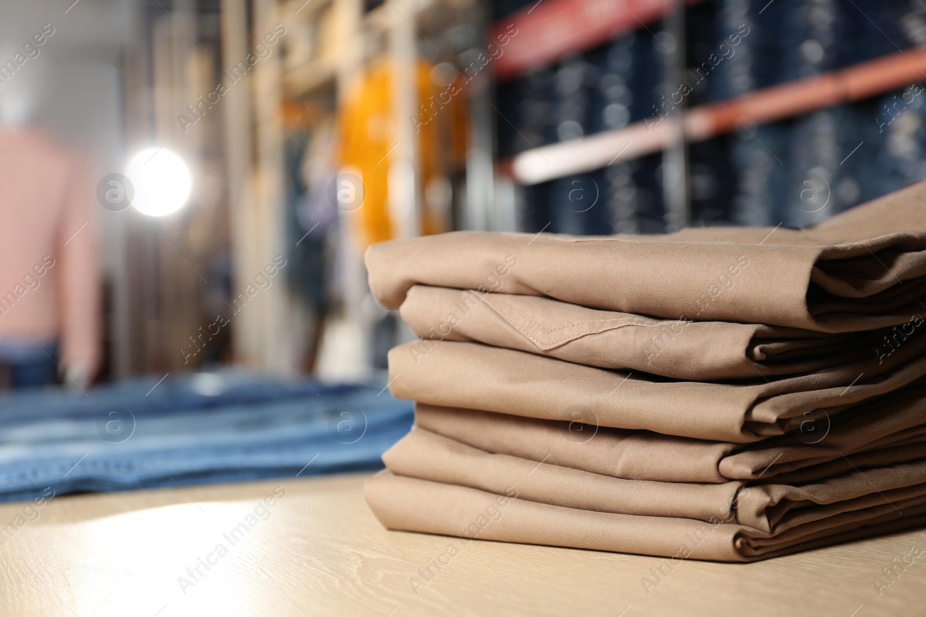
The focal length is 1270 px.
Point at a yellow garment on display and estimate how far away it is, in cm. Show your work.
Pixel: (381, 140)
Opposite edges: (386, 240), (419, 60)
Size in the image = √((419 − 386)² + (240 − 60)²) = 183 px
True size ≈ 60.0 cm
Distance = focal length × true size ÷ size in the image = 1270 × 60.0 ÷ 183 = 416.4 cm
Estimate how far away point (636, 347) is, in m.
1.895
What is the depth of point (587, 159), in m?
3.510
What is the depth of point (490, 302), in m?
1.956
